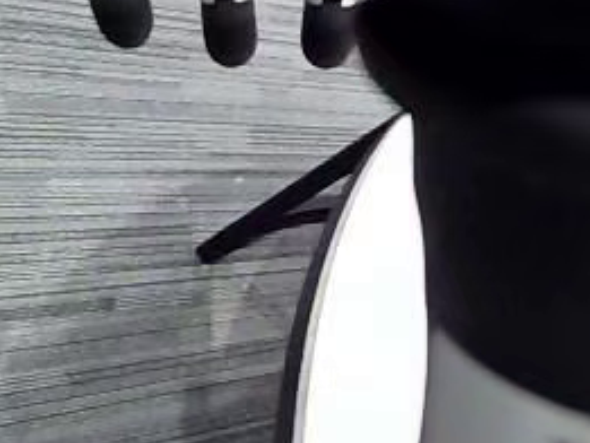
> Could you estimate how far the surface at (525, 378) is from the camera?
From the lens, the surface at (525, 378) is about 6.9 centimetres away.
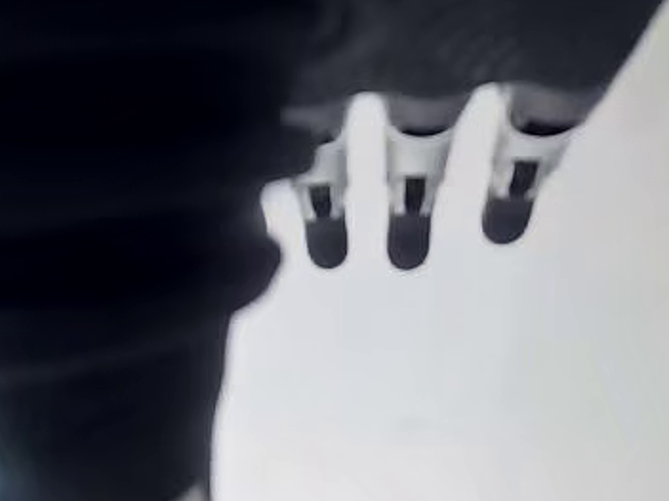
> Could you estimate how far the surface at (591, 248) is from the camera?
From the lens, the surface at (591, 248) is about 56.2 centimetres away.
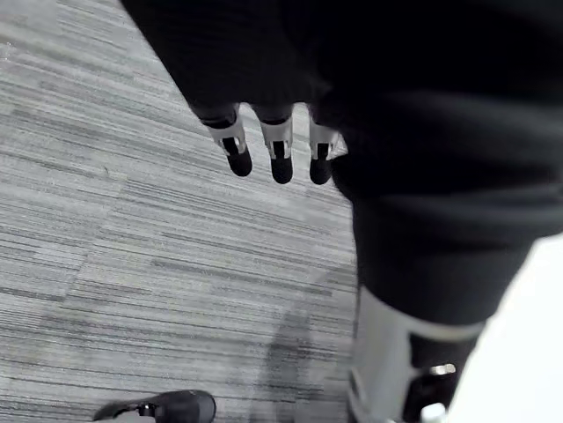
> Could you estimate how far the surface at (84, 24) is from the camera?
From the lens, the surface at (84, 24) is about 76.5 centimetres away.
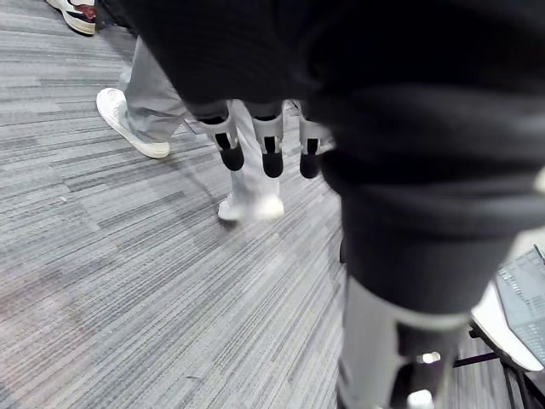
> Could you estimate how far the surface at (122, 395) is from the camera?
From the lens, the surface at (122, 395) is about 45.0 centimetres away.
